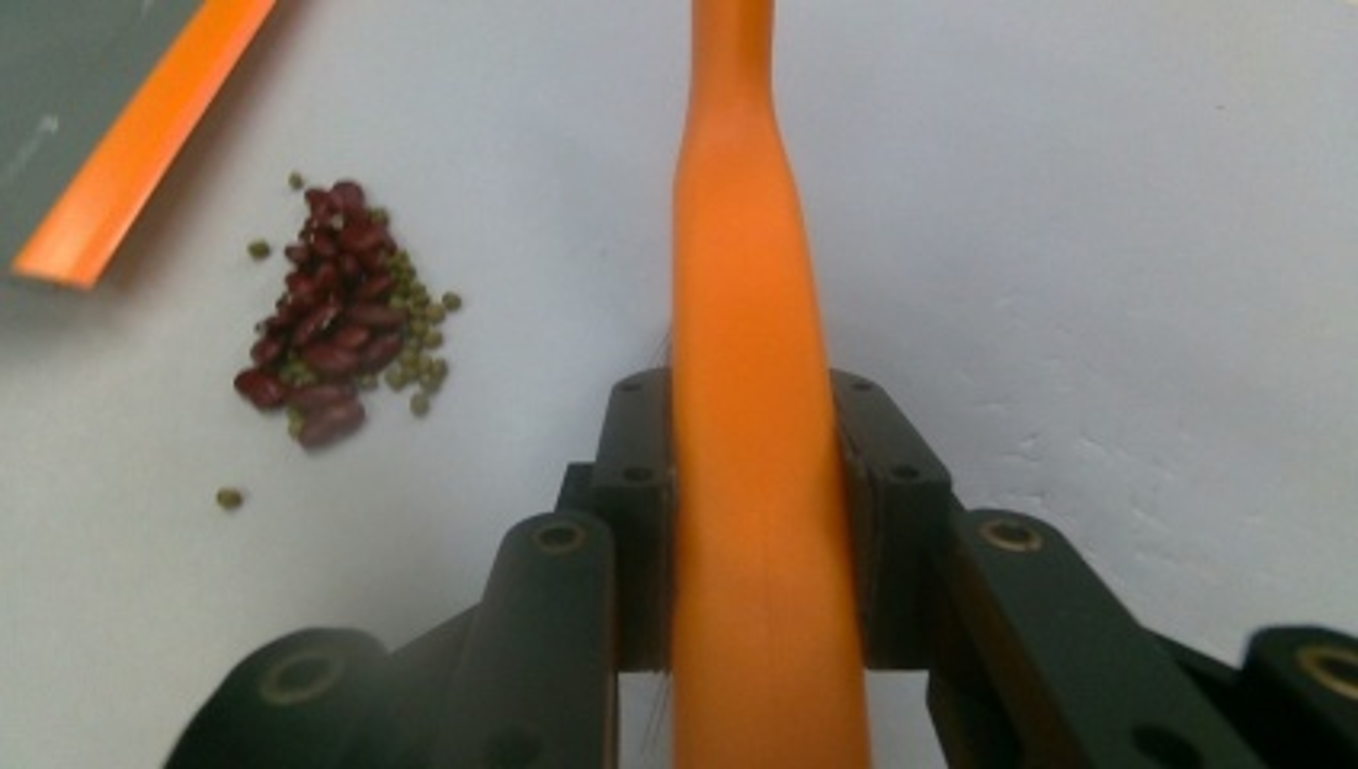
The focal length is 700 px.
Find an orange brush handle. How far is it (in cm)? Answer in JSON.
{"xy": [770, 712], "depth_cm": 7.0}
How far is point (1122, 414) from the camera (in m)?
0.17
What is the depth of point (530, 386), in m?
0.18
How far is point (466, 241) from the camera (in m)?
0.20
